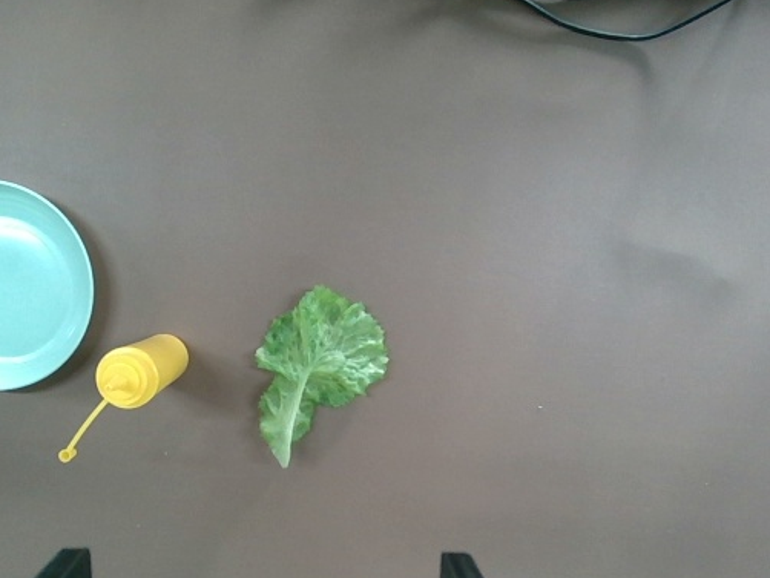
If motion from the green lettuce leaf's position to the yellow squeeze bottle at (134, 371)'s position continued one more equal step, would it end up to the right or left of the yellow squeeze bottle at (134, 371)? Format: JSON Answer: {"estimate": "left"}
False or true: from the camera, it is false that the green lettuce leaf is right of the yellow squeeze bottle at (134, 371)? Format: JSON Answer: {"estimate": "false"}
